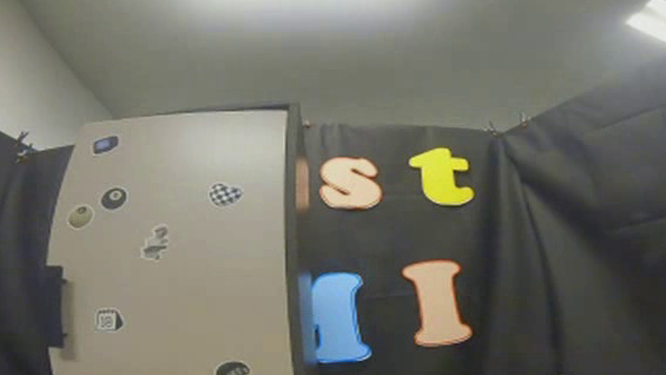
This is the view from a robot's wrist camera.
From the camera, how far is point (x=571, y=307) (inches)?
around 31.7 inches
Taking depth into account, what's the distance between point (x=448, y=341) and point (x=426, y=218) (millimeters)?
around 390 millimeters
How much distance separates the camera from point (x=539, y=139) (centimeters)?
around 106.3 centimeters
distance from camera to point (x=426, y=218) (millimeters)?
around 1074 millimeters
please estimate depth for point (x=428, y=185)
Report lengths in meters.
around 1.130 meters
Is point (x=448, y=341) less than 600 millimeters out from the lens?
no
